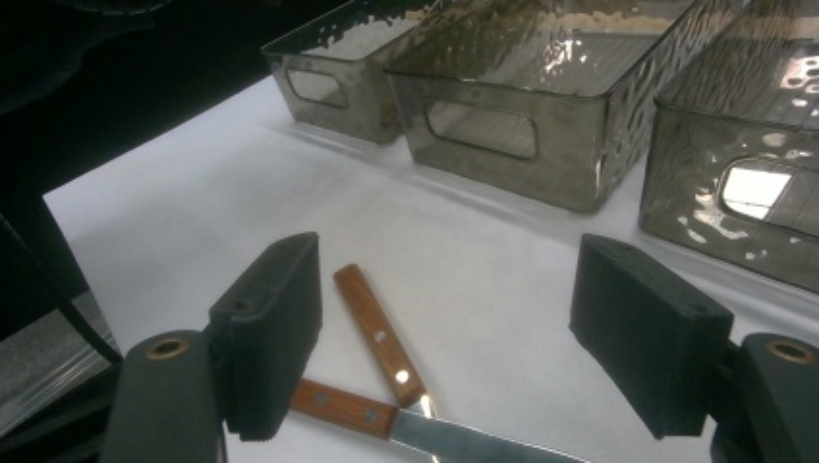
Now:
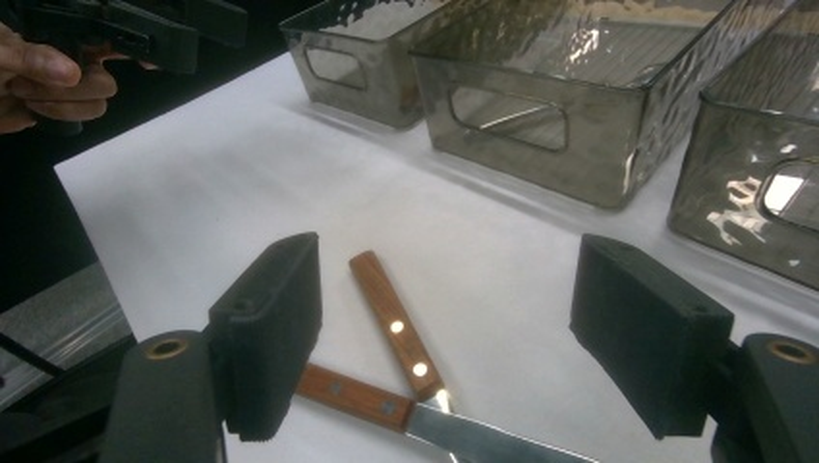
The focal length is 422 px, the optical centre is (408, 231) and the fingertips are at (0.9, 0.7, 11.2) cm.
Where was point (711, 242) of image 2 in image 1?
[680, 239]
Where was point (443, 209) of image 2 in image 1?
[424, 220]
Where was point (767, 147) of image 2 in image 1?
[723, 147]
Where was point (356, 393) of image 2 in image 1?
[340, 402]
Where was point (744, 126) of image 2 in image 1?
[699, 127]
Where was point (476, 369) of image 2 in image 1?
[458, 374]
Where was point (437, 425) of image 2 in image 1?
[419, 429]
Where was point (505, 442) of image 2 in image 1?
[485, 443]
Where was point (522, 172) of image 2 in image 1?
[499, 181]
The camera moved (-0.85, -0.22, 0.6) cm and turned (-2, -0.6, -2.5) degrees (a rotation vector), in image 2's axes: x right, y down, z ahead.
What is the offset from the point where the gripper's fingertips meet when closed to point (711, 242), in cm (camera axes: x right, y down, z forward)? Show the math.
In image 1: (680, 239)
Lens distortion: small
With the camera's turn undone = (680, 239) rotated by (2, 0.6, 2.5) degrees = (686, 236)
Parallax in x = 686 - 711 = -25 px
Pixels from centre = 686 - 408 = 278 px
Depth = (focal length * move right - pixels from centre * move ahead) / parallax = (422 * (-0.85) - 278 * 0.6) / (-25) = (-358.7 - 166.8) / (-25) = -525.5 / (-25) = 21.0 cm
Right of the camera ≈ 15.3 cm
Down from the camera ≈ 0.5 cm
Offset = (right, down, depth) - fingertips = (15.3, 0.5, 21.0) - (0.9, 0.7, 11.2) = (14.4, -0.2, 9.8) cm
Would closing now pinch that exact spot? no
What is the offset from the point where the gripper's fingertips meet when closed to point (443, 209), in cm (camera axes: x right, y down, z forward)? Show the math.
In image 1: (424, 220)
Lens distortion: small
With the camera's turn undone = (424, 220) rotated by (2, 0.6, 2.5) degrees = (429, 206)
Parallax in x = 429 - 443 = -14 px
Pixels from centre = 429 - 408 = 21 px
Depth = (focal length * move right - pixels from centre * move ahead) / parallax = (422 * (-0.85) - 21 * 0.6) / (-14) = (-358.7 - 12.6) / (-14) = -371.3 / (-14) = 26.5 cm
Right of the camera = (x - centre x) * depth / focal length = (443 - 408) * 26.5 / 422 = 2.2 cm
Down from the camera = (y - centre y) * depth / focal length = (209 - 231) * 26.5 / 422 = -1.4 cm
Offset = (right, down, depth) - fingertips = (2.2, -1.4, 26.5) - (0.9, 0.7, 11.2) = (1.3, -2.1, 15.3) cm
Would closing now pinch that exact spot? no
